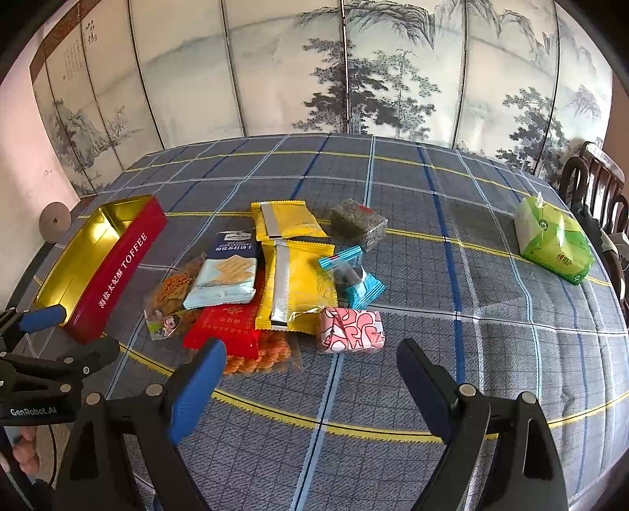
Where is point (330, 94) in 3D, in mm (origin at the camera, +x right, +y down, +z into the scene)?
(81, -705, 765)

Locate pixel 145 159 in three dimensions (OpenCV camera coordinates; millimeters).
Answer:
(-542, -371, 595)

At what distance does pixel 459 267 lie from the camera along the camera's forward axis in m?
0.229

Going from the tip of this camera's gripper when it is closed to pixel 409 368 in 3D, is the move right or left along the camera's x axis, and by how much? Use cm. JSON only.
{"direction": "right", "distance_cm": 4.0}

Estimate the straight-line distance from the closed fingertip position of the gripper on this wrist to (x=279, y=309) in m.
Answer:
0.057

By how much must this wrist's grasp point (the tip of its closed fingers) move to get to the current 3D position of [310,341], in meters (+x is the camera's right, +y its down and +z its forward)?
(0.000, 0.021, 0.064)

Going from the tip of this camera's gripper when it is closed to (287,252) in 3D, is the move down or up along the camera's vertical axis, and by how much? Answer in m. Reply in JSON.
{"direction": "up", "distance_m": 0.055}

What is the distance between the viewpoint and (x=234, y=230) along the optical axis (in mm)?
293

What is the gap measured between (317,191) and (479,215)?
0.248m

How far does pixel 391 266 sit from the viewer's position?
239 mm

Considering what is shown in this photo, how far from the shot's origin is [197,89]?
791mm

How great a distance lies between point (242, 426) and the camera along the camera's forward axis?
0.489 feet

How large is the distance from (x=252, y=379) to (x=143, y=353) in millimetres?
121

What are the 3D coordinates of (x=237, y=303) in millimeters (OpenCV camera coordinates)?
(-60, 26, 192)

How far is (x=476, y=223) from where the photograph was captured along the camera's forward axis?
276mm

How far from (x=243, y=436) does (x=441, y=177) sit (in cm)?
45.7

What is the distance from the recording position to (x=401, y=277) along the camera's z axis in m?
0.229

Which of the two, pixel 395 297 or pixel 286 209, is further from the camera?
pixel 286 209

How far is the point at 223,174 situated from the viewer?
40.8 cm

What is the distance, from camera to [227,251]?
0.749 ft

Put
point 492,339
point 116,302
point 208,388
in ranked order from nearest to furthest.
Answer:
point 208,388, point 492,339, point 116,302

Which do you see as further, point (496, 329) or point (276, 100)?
point (276, 100)

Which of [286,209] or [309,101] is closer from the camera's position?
[286,209]

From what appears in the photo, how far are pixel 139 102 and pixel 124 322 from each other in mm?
1317

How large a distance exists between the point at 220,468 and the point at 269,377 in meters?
0.087

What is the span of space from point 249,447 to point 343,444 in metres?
0.068

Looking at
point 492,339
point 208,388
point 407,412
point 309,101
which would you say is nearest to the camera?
point 208,388
